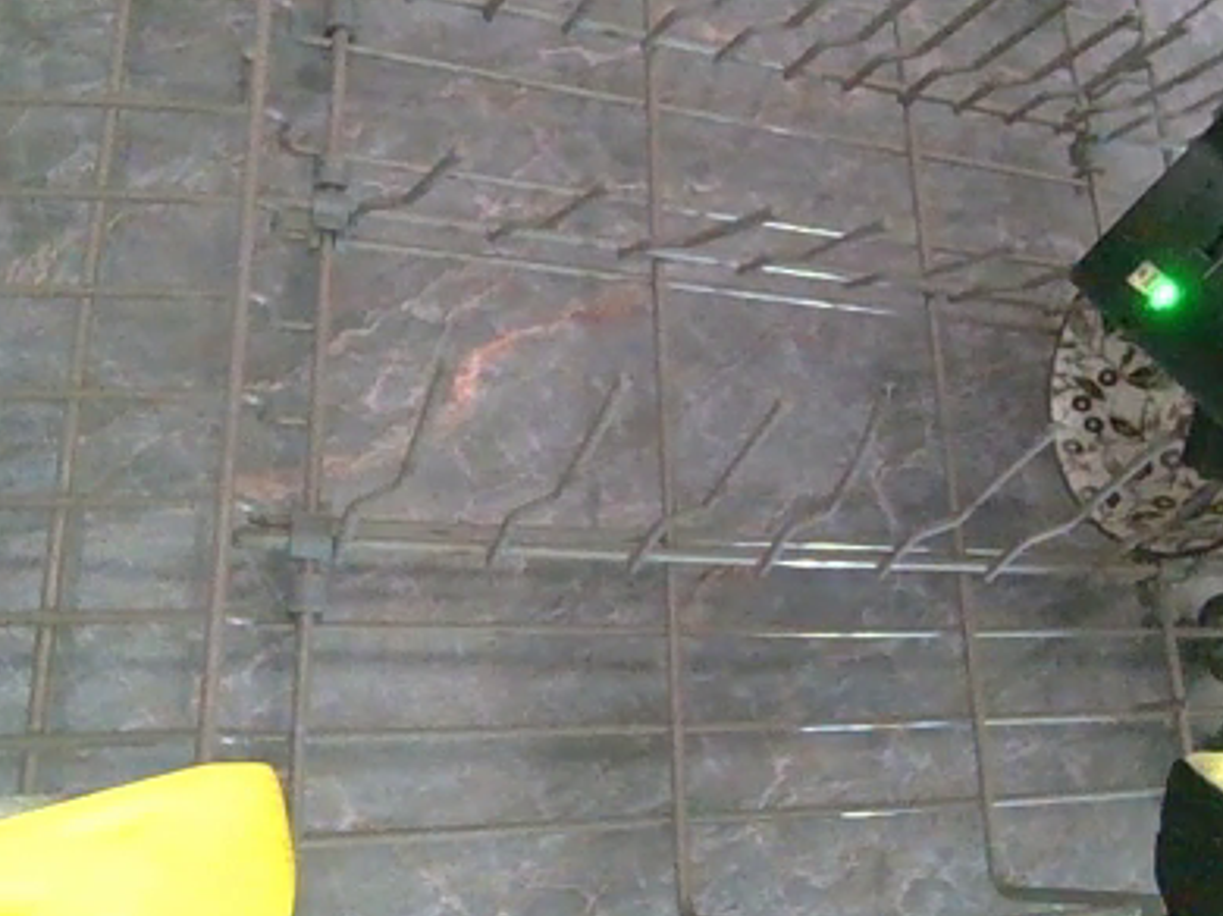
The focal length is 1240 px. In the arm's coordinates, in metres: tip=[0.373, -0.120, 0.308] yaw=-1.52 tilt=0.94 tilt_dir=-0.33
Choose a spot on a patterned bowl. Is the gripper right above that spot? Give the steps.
Patterned bowl: at (1114, 440)
Spot straight below the gripper: (255, 866)
Offset right in the image ≈ 0.283 m
Offset up in the image ≈ 0.148 m
Image right, in the arm's axes = (cos(yaw), sin(yaw)) = (cos(-1.52), sin(-1.52)) = (0.051, -0.999)
Image up, in the arm's axes = (-sin(yaw), cos(yaw)) = (0.999, 0.051)
Move = offset right × image right + offset up × image up = 0.283 × (0.051, -0.999) + 0.148 × (0.999, 0.051) = (0.162, -0.275) m
Goal = tip + move = (0.373, -0.120) + (0.162, -0.275) = (0.535, -0.395) m
Distance to move = √(0.162² + (-0.275)²) = 0.319 m
Lined up (within 0.02 m)? 0.319 ≥ 0.02, so no
